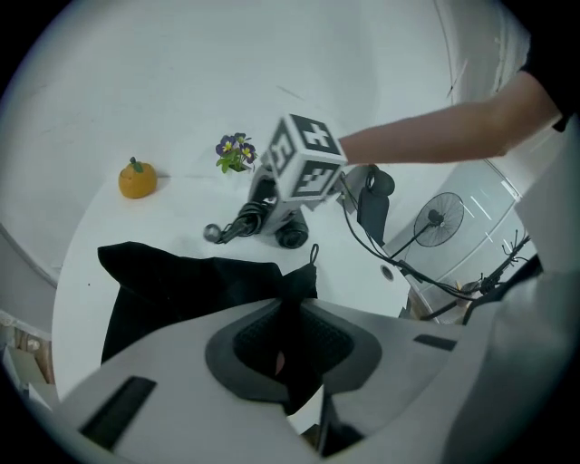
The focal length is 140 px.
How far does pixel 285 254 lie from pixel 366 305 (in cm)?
23.4

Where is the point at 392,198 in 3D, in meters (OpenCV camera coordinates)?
(1.209, -0.397, 1.356)

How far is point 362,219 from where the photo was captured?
2.100 feet

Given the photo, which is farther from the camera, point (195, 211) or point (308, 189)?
point (195, 211)

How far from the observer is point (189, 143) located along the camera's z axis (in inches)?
11.12

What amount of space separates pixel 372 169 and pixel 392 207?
1.28 metres

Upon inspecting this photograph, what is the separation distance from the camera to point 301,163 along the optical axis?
0.12 m

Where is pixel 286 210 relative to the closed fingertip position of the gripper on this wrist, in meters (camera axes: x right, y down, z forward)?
(-0.012, -0.086, 0.098)

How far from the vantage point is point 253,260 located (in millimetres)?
255

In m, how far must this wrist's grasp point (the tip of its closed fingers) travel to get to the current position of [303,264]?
0.19

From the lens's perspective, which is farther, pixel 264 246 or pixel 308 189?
pixel 264 246

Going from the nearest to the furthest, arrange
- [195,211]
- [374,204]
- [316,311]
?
[316,311] → [195,211] → [374,204]

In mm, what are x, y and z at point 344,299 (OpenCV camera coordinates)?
(123, 150, 273)

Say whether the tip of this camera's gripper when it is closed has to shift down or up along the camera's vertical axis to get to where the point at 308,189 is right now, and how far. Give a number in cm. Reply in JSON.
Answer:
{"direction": "up", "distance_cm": 10.2}

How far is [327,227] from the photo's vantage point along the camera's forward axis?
45.2cm

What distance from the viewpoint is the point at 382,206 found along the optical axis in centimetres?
80.7

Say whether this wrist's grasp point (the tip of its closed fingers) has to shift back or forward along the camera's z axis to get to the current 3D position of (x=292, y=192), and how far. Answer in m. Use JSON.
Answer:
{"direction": "forward", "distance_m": 0.036}

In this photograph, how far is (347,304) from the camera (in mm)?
264

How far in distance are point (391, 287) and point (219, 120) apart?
2.283ft

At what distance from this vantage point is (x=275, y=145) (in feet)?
0.43

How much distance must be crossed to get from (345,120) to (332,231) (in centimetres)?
44.8

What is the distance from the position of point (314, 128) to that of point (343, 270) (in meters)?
0.32

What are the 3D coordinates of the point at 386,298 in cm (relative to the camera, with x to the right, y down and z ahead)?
(27.8, 19.1, 32.1)

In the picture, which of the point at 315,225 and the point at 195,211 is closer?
the point at 195,211

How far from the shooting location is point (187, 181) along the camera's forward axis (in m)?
0.33

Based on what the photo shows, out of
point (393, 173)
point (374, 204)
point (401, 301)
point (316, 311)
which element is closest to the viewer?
point (316, 311)

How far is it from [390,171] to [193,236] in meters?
1.28
